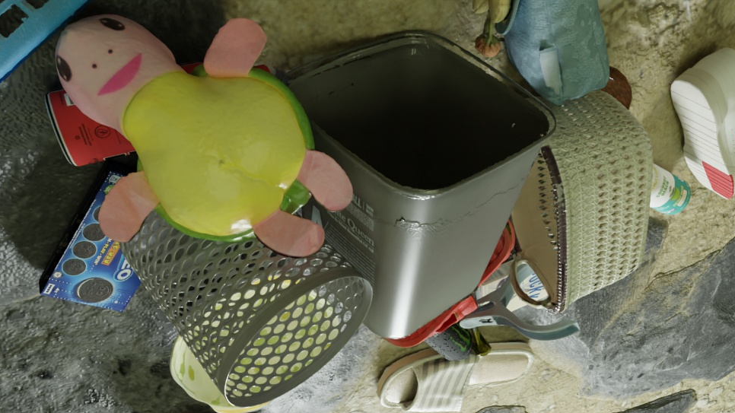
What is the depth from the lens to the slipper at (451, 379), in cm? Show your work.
Opposite edges: (377, 383), (528, 371)
Physical size parallel to the image plane ≈ 23.2 cm
Size in the image = √((528 − 377)² + (383 − 371)²) = 151 px
Focal length ≈ 700 px
Depth = focal length × physical size / size in the image = 700 × 23.2 / 151 = 107.5 cm
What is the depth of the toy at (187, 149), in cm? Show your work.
Opposite edges: (62, 32), (321, 246)
Physical size parallel to the image plane ≈ 25.4 cm
Size in the image = √((321 − 62)² + (246 − 32)²) = 336 px
Depth = focal length × physical size / size in the image = 700 × 25.4 / 336 = 52.9 cm
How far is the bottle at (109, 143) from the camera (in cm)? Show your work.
Opposite edges: (46, 99), (202, 68)
Physical size parallel to the image plane ≈ 13.4 cm
Size in the image = √((202 − 46)² + (99 − 68)²) = 159 px
Depth = focal length × physical size / size in the image = 700 × 13.4 / 159 = 59.0 cm
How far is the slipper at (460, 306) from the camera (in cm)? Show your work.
Opposite edges: (393, 345), (513, 228)
Physical size parallel to the image plane ≈ 20.3 cm
Size in the image = √((513 − 393)² + (345 − 228)²) = 168 px
Depth = focal length × physical size / size in the image = 700 × 20.3 / 168 = 84.6 cm
